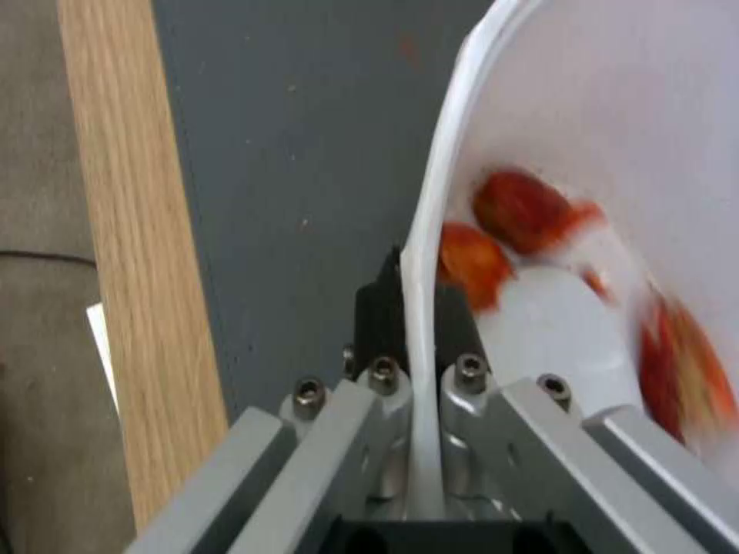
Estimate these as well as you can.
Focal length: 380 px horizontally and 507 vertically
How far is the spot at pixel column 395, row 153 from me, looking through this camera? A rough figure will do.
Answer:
Maybe 20cm.
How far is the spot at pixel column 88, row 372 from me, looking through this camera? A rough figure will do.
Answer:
Maybe 75cm.
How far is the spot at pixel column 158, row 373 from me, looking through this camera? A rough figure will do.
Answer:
Maybe 14cm.
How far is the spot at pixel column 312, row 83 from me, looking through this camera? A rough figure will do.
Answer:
Maybe 19cm.
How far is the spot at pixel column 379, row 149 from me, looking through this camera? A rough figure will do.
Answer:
Maybe 19cm.
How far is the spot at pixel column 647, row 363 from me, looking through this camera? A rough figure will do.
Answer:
Maybe 19cm.
